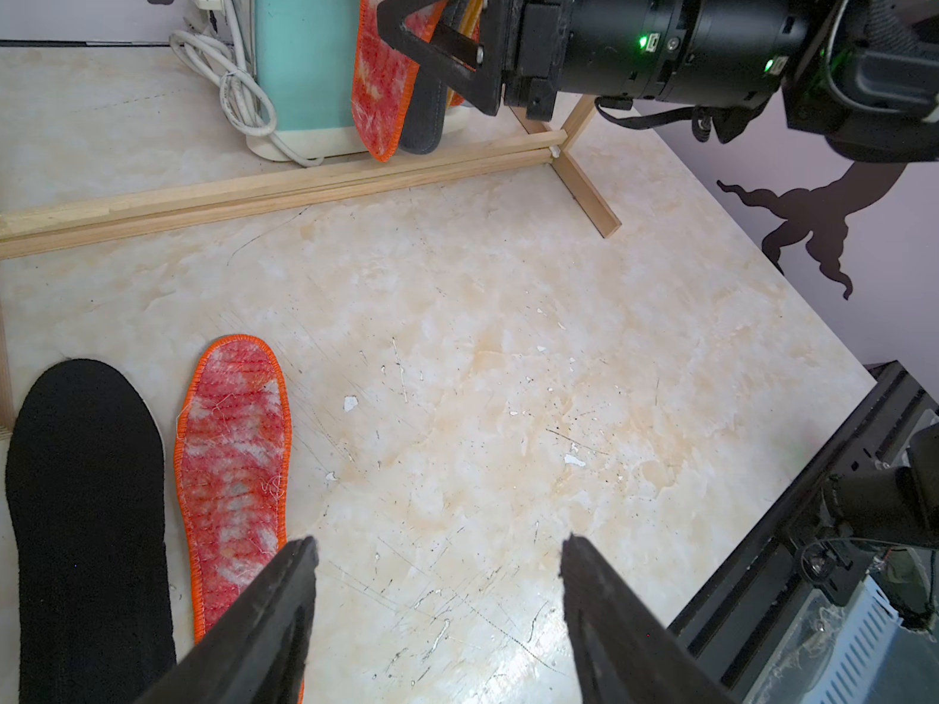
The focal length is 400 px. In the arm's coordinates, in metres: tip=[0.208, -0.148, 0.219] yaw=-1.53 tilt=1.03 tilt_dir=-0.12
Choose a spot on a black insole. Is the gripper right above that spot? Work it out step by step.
Black insole: at (85, 449)
Where the gripper would land: (352, 581)
Error right in the picture ≈ -0.176 m
Error up in the picture ≈ 0.067 m
Picture right, in the arm's axes = (cos(yaw), sin(yaw)) = (cos(-1.53), sin(-1.53)) = (0.041, -0.999)
Picture up, in the arm's axes = (-sin(yaw), cos(yaw)) = (0.999, 0.041)
Move = error right × picture right + error up × picture up = -0.176 × (0.041, -0.999) + 0.067 × (0.999, 0.041) = (0.060, 0.179) m
New position = tip + move = (0.208, -0.148) + (0.060, 0.179) = (0.268, 0.031) m
Distance to move = √(0.060² + 0.179²) = 0.189 m
Lined up (within 0.02 m)? 0.189 ≥ 0.02, so no
